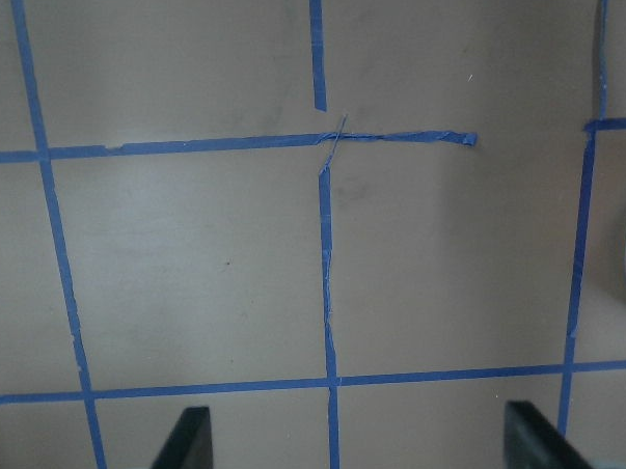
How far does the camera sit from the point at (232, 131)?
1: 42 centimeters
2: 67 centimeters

1

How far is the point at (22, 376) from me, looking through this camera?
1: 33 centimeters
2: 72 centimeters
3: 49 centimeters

3

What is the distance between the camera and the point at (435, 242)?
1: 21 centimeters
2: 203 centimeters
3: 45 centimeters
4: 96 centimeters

3

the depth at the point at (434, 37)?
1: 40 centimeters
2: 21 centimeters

1

